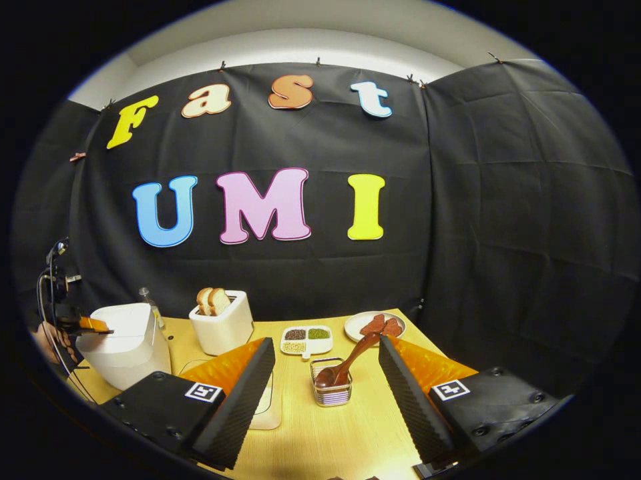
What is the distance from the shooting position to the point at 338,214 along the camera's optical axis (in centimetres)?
84.1

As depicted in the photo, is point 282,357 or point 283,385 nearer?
point 283,385

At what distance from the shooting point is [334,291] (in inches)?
34.10

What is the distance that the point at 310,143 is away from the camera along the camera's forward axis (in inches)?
31.29

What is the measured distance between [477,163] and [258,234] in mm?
991

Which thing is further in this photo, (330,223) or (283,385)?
(330,223)

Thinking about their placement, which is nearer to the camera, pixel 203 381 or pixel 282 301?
pixel 203 381

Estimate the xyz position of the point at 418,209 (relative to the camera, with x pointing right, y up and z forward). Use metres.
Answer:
(0.460, 0.168, 0.920)

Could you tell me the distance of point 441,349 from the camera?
0.812m

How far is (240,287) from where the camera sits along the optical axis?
787 millimetres

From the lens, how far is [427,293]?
0.957 metres

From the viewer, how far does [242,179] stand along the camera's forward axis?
2.454ft

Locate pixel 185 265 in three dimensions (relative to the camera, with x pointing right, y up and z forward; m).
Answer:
(-0.543, -0.113, 0.729)

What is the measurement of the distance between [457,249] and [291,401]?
90.7 cm

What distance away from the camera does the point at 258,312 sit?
810 millimetres

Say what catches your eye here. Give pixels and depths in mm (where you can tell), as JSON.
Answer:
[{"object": "toaster", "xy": [224, 325], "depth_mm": 475}, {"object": "desk", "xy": [332, 440]}, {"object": "plate", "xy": [354, 327], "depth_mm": 647}, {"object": "chopstick holder", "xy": [330, 392], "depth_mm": 303}]

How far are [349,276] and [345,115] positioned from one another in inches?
32.23

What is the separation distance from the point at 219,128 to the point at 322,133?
43.7 centimetres
